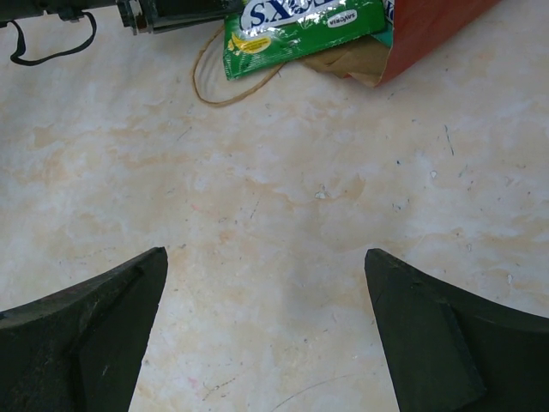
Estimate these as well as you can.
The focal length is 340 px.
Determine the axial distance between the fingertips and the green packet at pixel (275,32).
About 21.2 cm.
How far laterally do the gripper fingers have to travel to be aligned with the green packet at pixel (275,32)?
I'd say 0.6 cm to the right.
